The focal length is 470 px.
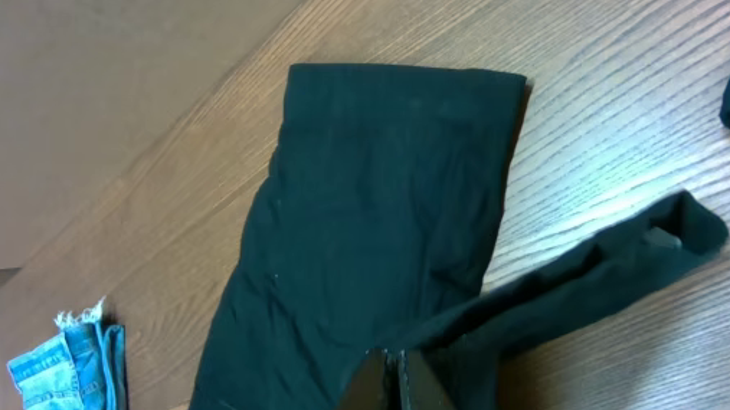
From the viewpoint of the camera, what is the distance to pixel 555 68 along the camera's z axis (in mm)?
386

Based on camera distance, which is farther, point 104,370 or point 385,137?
point 104,370

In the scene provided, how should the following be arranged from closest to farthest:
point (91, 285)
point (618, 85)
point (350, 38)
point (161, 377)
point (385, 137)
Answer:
1. point (618, 85)
2. point (385, 137)
3. point (350, 38)
4. point (161, 377)
5. point (91, 285)

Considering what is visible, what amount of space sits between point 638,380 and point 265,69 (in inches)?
20.39

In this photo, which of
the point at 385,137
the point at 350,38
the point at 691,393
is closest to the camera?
the point at 691,393

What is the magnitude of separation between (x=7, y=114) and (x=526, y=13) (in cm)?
59.5

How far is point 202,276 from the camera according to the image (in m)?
0.629

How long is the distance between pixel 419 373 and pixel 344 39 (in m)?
0.496

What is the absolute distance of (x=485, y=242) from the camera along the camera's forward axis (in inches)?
15.88

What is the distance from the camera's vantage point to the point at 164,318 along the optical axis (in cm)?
66.7

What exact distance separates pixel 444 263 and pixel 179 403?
0.434 meters

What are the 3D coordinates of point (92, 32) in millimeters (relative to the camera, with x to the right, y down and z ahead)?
(-290, -185, 512)

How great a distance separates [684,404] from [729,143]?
18.6cm

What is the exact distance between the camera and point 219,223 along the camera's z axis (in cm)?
62.0

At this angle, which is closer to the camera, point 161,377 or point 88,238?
point 161,377

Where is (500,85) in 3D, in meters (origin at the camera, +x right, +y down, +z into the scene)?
(0.120, -0.106, 0.405)

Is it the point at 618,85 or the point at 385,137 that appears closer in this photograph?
the point at 618,85

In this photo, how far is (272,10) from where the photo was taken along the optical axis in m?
0.568

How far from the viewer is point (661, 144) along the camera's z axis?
33.4 cm

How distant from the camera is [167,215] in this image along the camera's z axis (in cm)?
68.9

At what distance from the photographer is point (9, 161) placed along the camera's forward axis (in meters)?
0.656

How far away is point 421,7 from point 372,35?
2.43 inches

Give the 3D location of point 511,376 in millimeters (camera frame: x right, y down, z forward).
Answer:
(122, 143, 381)
